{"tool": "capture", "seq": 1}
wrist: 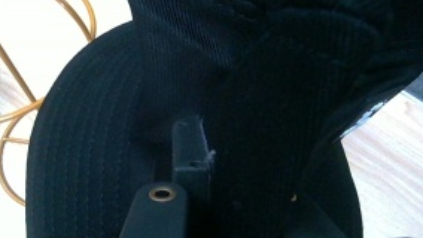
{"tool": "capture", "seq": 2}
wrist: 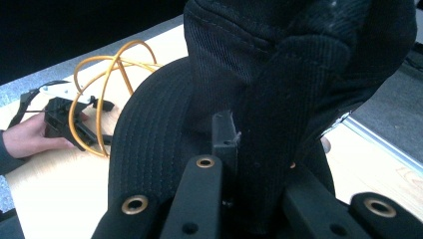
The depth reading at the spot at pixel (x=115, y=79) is 57 cm.
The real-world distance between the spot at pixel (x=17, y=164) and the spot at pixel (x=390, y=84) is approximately 184 cm.
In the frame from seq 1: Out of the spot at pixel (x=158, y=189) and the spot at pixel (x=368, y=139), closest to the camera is the spot at pixel (x=158, y=189).
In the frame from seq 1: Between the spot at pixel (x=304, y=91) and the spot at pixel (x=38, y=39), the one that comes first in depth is the spot at pixel (x=304, y=91).
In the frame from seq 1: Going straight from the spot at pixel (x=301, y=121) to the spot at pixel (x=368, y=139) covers 40 cm.
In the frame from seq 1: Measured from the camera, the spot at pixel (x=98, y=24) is 49 cm away.
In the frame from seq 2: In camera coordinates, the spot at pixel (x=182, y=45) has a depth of 66 cm.
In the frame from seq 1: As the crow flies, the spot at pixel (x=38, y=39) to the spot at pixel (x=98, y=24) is 9 cm.
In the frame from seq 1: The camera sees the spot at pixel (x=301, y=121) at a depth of 6 cm.
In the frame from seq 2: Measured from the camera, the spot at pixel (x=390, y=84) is 139 cm away.
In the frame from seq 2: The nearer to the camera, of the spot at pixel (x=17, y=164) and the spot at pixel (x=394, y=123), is the spot at pixel (x=17, y=164).
